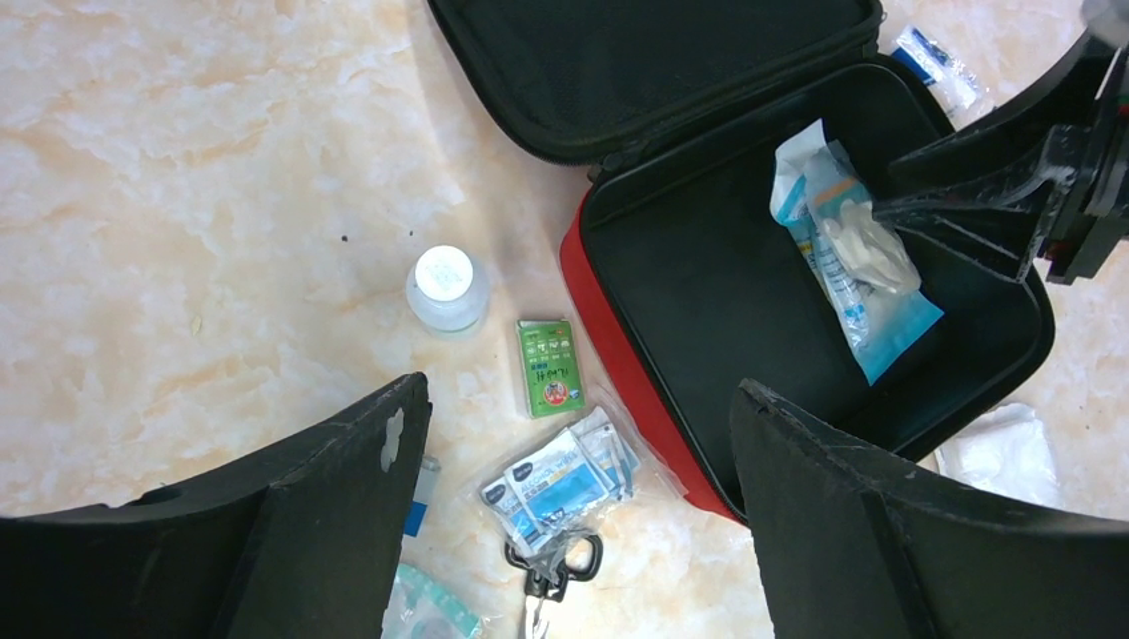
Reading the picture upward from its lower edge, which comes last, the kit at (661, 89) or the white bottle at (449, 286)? The kit
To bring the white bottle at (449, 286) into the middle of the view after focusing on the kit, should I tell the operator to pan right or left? Left
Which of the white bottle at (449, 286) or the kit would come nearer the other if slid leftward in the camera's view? The kit
